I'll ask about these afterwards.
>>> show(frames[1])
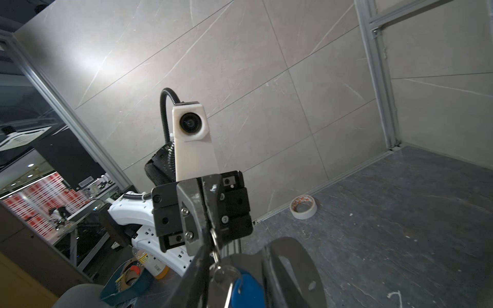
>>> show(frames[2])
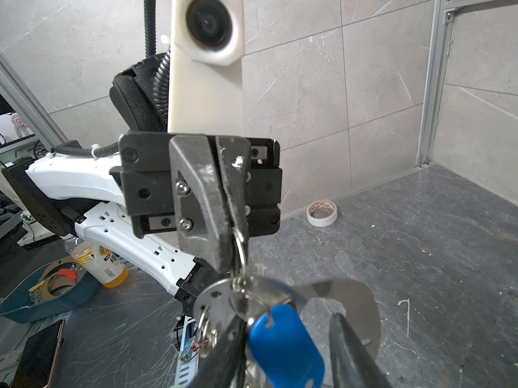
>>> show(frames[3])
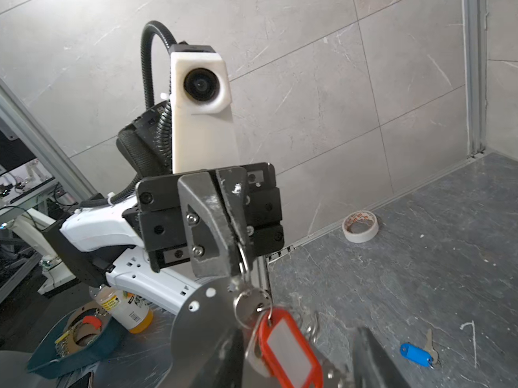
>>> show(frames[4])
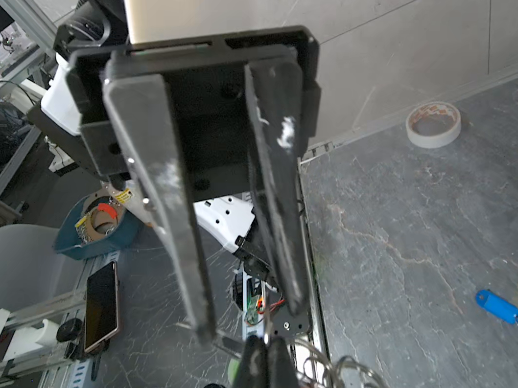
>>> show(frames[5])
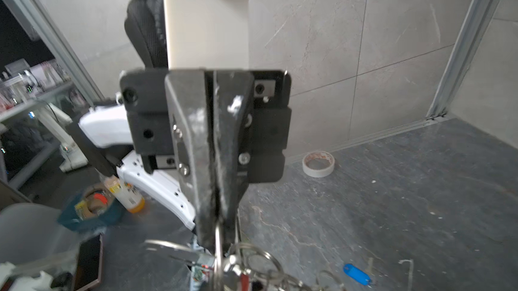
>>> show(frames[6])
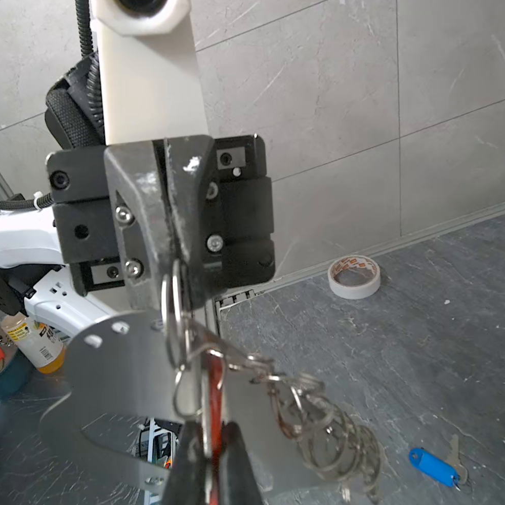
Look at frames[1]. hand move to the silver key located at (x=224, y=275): 1cm to the left, then 2cm down, then 0cm back
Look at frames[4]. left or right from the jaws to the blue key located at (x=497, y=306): right
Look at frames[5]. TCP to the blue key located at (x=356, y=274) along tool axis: 21cm
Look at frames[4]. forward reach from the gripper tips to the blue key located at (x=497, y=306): 23cm
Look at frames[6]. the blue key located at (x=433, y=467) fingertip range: 44cm
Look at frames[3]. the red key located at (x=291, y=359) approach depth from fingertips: 1cm
